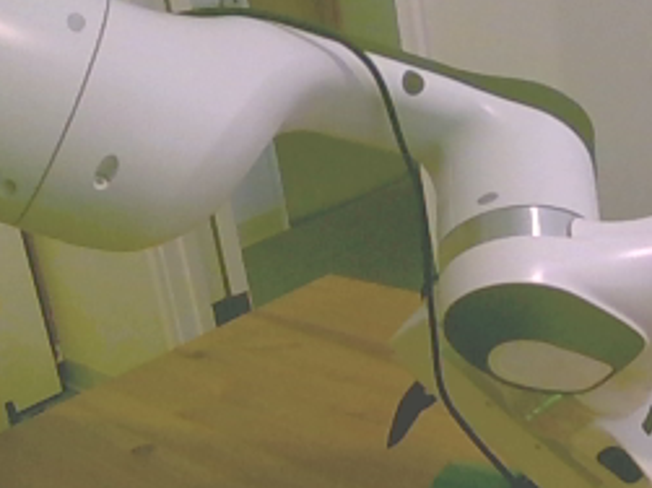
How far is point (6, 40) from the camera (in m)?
0.388
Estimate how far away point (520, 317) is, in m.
0.520
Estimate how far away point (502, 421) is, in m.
0.696
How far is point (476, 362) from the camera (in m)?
0.545
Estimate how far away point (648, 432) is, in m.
0.652
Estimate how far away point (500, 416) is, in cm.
69.5
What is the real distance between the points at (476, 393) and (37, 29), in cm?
40.0
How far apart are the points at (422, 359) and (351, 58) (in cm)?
25.2
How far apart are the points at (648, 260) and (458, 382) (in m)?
0.213
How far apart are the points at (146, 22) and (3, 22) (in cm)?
6.1
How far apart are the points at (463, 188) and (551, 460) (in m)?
0.230
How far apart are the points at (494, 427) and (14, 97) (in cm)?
41.9
